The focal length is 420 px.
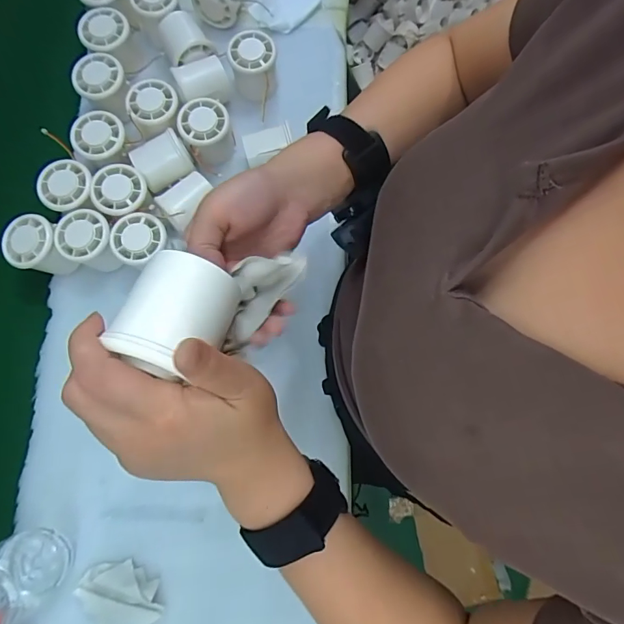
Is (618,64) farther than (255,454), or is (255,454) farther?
(255,454)

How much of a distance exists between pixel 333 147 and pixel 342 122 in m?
0.027

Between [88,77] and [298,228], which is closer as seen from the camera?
[298,228]

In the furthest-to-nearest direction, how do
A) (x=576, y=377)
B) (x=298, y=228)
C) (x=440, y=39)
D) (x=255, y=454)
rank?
(x=440, y=39)
(x=298, y=228)
(x=255, y=454)
(x=576, y=377)

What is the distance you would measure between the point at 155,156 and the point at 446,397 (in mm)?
410

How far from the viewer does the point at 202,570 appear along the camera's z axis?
1.462 feet

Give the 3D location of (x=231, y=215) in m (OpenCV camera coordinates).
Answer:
(-0.046, -0.056, 0.241)

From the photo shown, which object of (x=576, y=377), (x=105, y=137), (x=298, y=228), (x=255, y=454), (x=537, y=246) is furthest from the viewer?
(x=105, y=137)

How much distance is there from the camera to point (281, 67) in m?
0.557

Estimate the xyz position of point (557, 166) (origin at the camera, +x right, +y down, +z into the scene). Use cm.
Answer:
(9.0, -5.4, 15.2)

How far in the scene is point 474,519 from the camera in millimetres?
173

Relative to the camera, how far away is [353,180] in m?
0.290

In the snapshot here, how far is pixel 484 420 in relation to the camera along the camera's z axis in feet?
0.545

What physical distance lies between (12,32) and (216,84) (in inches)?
39.31

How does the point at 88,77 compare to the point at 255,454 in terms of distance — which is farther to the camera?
the point at 88,77

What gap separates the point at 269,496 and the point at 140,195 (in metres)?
0.350

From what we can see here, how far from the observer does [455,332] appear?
0.179 m

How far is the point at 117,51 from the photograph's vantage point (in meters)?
0.462

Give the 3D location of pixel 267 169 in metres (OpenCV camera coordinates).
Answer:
(-0.027, -0.088, 0.254)

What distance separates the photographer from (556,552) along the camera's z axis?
145 millimetres

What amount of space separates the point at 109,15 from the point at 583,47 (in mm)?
517

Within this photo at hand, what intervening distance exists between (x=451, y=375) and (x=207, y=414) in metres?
0.107

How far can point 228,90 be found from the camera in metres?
0.480
